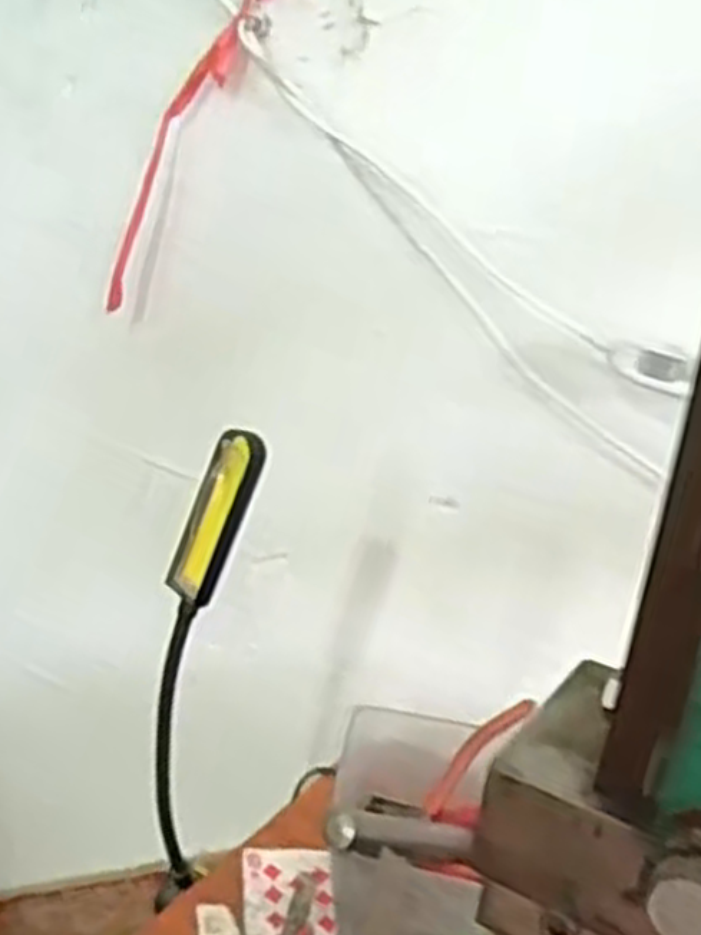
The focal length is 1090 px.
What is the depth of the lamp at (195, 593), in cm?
52.9
